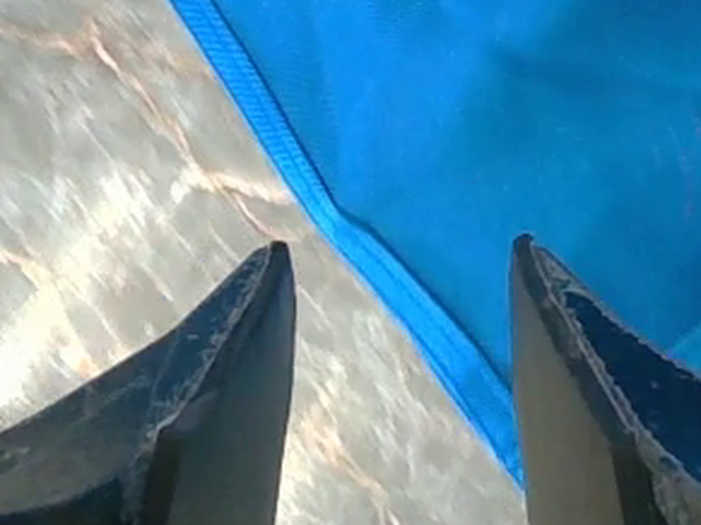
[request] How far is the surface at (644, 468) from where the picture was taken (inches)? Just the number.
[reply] 2.9
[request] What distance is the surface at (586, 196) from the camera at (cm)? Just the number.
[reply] 18.6
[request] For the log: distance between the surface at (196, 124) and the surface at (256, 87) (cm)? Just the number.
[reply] 2.2
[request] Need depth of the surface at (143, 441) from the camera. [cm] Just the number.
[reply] 8.3
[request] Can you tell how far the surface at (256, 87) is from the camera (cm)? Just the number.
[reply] 22.5
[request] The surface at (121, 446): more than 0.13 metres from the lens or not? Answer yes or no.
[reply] No
